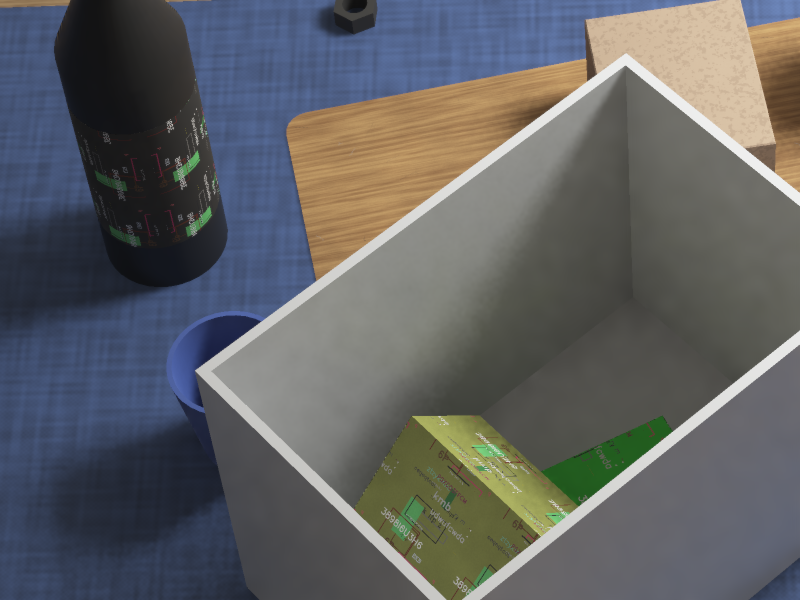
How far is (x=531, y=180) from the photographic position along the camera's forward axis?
1.67 meters

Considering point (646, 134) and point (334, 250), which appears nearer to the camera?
point (646, 134)

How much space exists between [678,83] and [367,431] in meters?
0.30

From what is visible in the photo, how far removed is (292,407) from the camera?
164.7 centimetres

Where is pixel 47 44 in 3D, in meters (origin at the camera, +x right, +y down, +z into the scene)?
(-0.229, -0.166, 1.997)

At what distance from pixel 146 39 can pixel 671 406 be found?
0.37m

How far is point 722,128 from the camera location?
5.987 feet

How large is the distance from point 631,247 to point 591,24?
0.526 ft

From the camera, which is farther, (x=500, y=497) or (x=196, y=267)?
(x=196, y=267)

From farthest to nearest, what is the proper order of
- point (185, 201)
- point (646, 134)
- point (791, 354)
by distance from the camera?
1. point (185, 201)
2. point (646, 134)
3. point (791, 354)

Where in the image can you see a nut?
(355, 19)

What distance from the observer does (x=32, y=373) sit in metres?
1.85

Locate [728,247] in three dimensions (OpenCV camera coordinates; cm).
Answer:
(18.1, -2.9, 169.6)

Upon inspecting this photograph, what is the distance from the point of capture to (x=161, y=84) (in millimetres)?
1732

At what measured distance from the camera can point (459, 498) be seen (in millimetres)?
1659

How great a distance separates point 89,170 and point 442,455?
29.6cm

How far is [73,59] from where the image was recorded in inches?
67.90

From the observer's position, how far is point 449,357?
173.1cm
